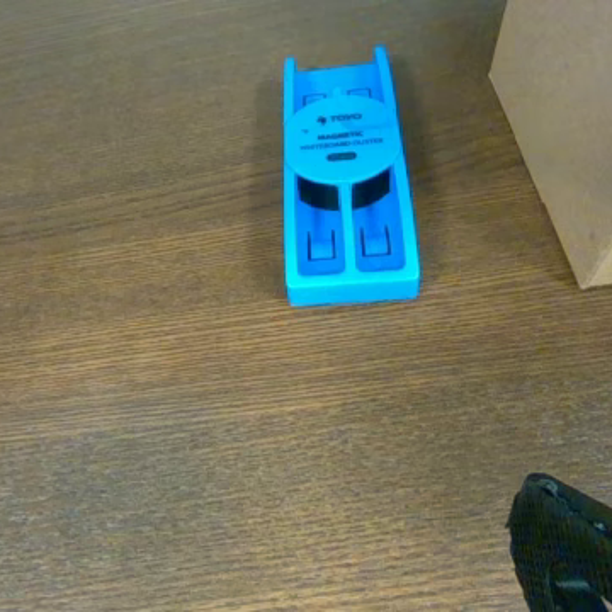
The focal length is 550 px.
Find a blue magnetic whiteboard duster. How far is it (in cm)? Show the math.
Pixel: (351, 228)
Edge pixels: (284, 181), (406, 172)
Size in the image = √((406 - 284)² + (181 - 172)²) = 122 px
Actual size ≈ 5.1 cm
Depth = focal length · actual size / size in the image = 550 · 5.1 / 122 = 23.0 cm
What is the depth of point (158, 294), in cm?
24.9
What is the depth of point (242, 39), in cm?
33.4
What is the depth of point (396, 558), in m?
0.18
